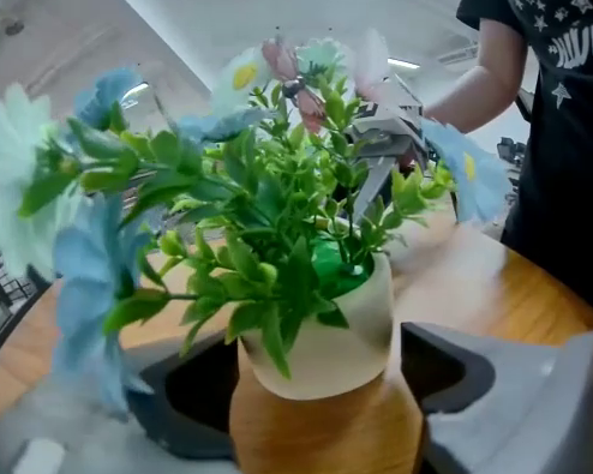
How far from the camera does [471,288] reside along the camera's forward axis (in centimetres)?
14.8

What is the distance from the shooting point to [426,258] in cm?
21.1

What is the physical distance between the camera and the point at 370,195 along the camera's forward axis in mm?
152

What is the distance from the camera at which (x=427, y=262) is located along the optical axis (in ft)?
0.668

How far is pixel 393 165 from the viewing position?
150 millimetres

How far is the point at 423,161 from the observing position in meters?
0.157
